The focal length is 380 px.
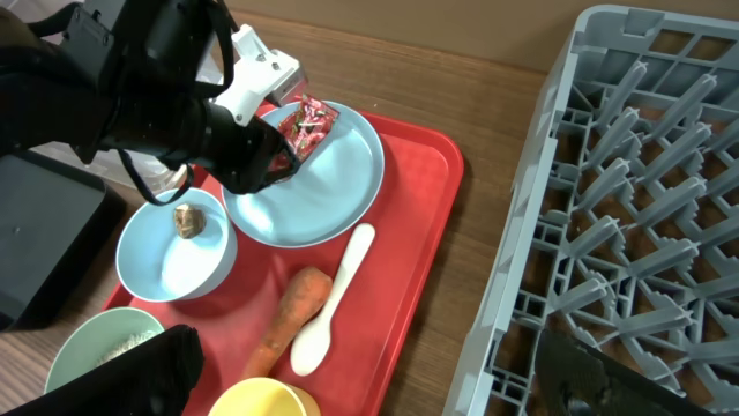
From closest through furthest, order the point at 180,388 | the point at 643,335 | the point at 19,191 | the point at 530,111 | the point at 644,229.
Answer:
the point at 180,388 < the point at 643,335 < the point at 644,229 < the point at 530,111 < the point at 19,191

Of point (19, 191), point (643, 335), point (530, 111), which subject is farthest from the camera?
point (19, 191)

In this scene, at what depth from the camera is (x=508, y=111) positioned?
435 mm

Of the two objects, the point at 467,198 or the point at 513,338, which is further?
the point at 467,198

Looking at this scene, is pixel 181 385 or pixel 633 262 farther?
pixel 633 262

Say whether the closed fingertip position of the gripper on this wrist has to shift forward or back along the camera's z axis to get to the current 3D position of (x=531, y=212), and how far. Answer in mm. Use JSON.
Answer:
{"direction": "forward", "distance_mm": 183}

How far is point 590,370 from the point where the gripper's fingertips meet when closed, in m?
0.050

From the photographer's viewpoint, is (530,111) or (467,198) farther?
(530,111)

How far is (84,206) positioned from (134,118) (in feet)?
0.968

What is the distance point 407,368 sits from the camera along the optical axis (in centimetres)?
33.8

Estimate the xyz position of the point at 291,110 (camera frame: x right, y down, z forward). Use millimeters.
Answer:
(-86, -113, 436)

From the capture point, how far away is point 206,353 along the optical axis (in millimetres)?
366

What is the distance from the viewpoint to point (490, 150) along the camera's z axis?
1.369 feet

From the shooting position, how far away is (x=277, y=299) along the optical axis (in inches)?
14.83

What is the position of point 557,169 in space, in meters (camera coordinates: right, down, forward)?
(0.192, -0.038, 0.373)

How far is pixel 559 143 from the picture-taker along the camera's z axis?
0.402 metres

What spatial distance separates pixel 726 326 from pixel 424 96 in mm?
359

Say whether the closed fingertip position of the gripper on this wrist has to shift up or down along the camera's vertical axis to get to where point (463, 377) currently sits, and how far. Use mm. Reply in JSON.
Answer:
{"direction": "down", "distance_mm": 95}

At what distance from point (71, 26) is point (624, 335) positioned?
0.460 metres

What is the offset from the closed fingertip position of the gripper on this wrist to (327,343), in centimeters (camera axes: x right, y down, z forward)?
(-3.5, 9.1, 25.2)

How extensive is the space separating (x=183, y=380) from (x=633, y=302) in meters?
0.369

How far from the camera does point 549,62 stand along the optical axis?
43.6 centimetres

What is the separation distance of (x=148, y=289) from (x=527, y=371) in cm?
36.5

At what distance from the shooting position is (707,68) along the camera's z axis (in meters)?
0.357

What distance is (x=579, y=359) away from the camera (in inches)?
3.00

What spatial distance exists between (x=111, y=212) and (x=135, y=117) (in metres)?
0.245

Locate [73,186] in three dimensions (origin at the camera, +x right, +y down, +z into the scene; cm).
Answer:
(-37.1, -2.6, 47.0)
